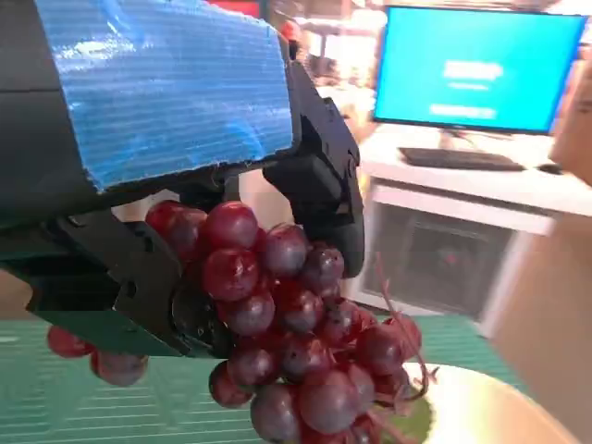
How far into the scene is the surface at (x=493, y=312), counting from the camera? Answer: Somewhere near 1.527 meters.
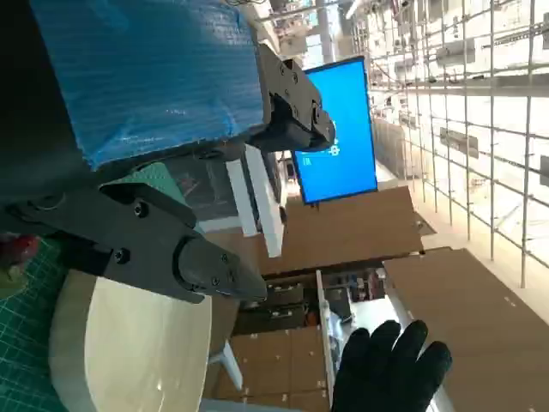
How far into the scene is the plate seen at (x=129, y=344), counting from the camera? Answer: Somewhere near 0.357 meters.
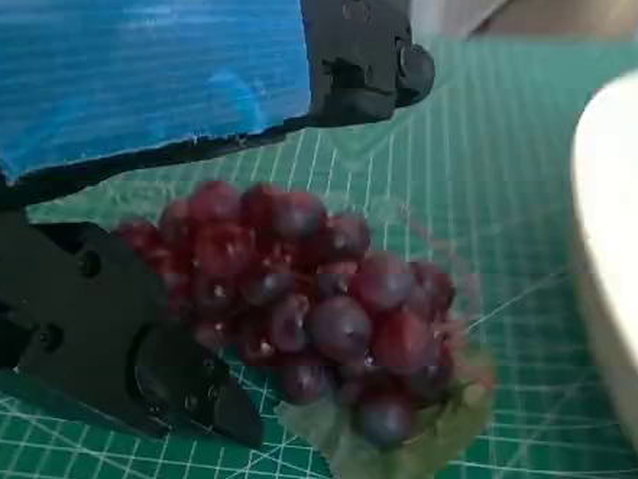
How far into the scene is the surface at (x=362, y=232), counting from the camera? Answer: Somewhere near 0.201 meters.
